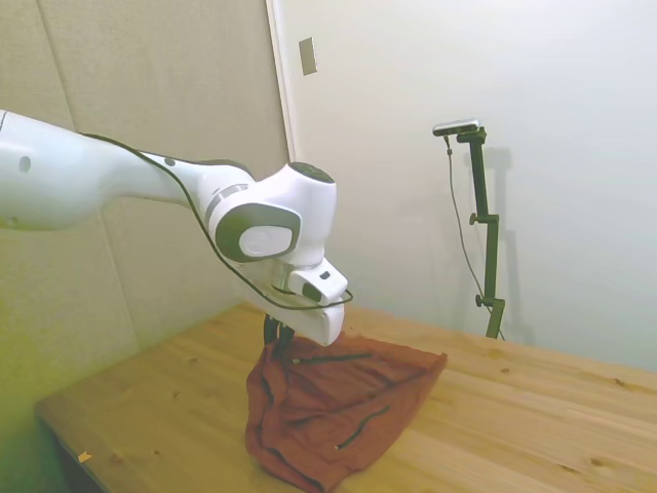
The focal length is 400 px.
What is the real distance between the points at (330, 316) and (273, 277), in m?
0.102
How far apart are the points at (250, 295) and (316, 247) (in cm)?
16.6
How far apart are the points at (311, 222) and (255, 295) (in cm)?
19.1
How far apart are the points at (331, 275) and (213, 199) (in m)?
0.205
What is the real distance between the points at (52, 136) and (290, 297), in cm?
37.0
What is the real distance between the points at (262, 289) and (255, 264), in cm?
4.2
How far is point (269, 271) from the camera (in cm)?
60.0
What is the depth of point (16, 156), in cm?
35.0
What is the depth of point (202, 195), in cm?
55.6
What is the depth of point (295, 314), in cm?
63.2
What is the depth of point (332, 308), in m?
0.592
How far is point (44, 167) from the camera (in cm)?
36.2
